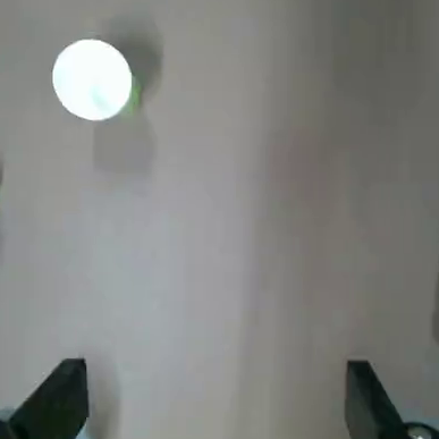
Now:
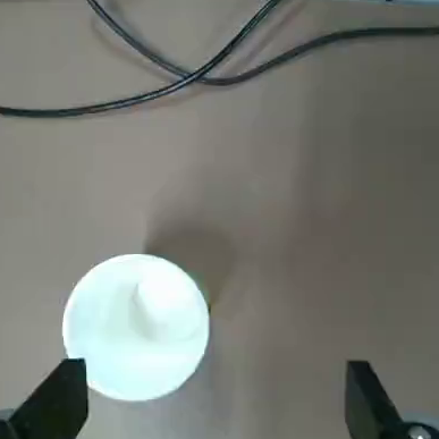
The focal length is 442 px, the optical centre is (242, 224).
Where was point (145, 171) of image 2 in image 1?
[94, 8]
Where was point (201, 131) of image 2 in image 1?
out of view
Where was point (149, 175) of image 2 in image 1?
[96, 10]
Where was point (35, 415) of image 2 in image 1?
on the gripper
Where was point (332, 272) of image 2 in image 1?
[214, 70]
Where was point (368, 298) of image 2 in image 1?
[235, 85]
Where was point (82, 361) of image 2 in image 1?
on the gripper
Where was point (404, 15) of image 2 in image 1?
out of view
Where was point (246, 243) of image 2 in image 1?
[161, 53]
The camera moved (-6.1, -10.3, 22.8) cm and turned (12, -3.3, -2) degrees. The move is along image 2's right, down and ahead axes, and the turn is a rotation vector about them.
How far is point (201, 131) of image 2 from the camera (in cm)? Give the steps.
Match in image 1: out of view, so can't triangulate
Depth ~ 32.2 cm
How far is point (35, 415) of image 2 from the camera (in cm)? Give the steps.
Match in image 1: it moves with the camera, so can't triangulate
Depth ~ 10.7 cm
